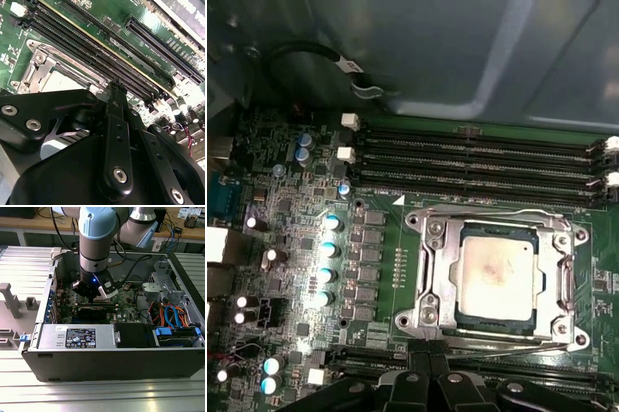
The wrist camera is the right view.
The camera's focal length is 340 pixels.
How far back from the lens is point (513, 282)?
Options: 10.6 cm | 30.3 cm | 17.9 cm

17.9 cm

What distance separates the silver cpu cover located at (562, 283) from the camera?
Options: 9.0 cm | 12.7 cm | 18.1 cm | 6.3 cm

18.1 cm

For this image, determine the depth of point (337, 117).
Options: 34.2 cm | 20.7 cm

20.7 cm

Is point (386, 141) less than 10 cm from the camera?
Options: Yes | No

No

What's the camera's distance to point (281, 316)?
Options: 18.1 cm | 37.0 cm | 75.6 cm | 154.3 cm

18.1 cm

What distance is point (282, 162) from the camera at?
Options: 20.0 cm | 11.1 cm

20.0 cm

